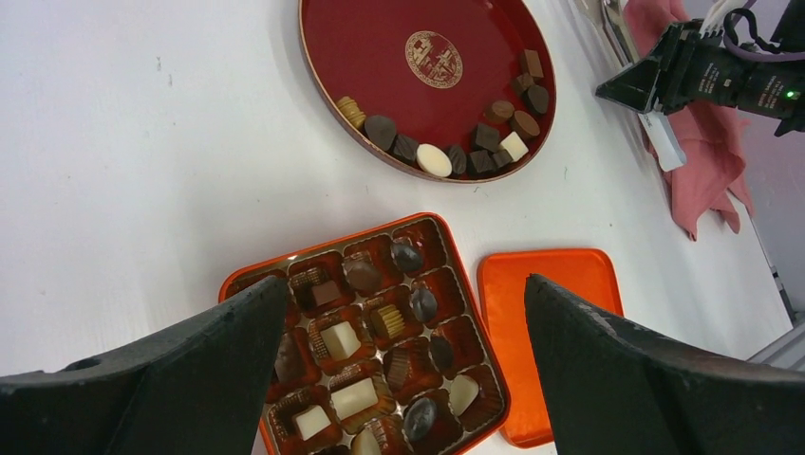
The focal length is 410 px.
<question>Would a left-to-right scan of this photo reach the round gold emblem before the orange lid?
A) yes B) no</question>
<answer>A</answer>
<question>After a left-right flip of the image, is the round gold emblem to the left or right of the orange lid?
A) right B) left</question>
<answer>A</answer>
